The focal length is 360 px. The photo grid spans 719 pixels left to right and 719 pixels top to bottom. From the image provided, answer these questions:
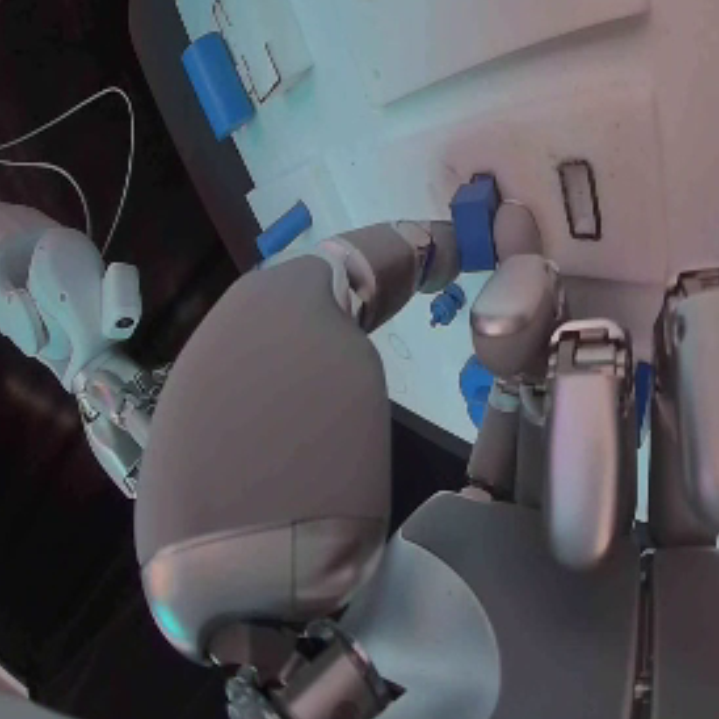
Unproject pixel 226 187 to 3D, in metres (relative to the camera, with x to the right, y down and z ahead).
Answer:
(-0.156, -0.148, 0.379)

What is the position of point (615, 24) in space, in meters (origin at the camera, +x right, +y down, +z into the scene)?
(0.061, -0.067, 0.056)

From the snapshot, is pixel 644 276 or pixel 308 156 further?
pixel 308 156

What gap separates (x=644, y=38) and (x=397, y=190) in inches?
4.70

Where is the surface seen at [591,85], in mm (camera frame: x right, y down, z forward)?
(61, -59, 70)

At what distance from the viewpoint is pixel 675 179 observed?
0.07 meters

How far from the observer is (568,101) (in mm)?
76

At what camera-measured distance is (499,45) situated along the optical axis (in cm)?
8.0

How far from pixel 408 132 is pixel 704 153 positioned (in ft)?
0.37

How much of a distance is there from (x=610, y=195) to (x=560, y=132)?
0.02 metres

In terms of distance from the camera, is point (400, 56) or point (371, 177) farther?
point (371, 177)

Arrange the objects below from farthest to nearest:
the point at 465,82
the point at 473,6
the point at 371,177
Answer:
1. the point at 371,177
2. the point at 465,82
3. the point at 473,6

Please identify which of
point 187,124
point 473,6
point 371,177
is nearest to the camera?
point 473,6

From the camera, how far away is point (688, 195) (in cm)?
6.5

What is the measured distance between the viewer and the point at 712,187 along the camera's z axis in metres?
0.06

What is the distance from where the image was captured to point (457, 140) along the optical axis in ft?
0.38

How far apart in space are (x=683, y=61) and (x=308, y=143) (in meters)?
0.19

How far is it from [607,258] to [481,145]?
53mm

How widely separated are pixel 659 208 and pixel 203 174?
49.3 cm

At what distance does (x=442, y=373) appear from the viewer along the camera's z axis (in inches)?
10.07

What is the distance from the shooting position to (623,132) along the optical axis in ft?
0.22

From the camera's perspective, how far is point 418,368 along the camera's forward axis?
0.28 meters

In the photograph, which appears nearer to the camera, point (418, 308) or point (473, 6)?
point (473, 6)
